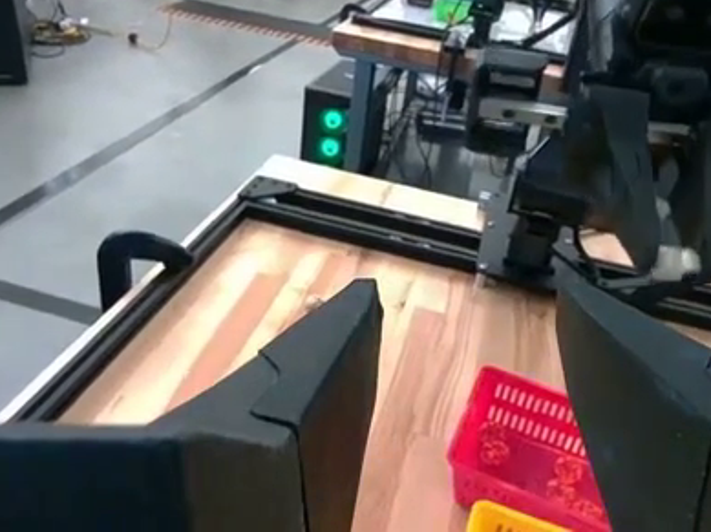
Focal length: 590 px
Let me know the depth of the pink basket near (519, 445). Report lengths in centimeters. Roughly is fine. Number only.
Answer: 51
Find the gripper displacement, left-right and up-down in the camera view, that aligns it with the pink basket near (519, 445). Report lengths in centimeters. Roughly is fine.
Answer: 7 right, 31 down
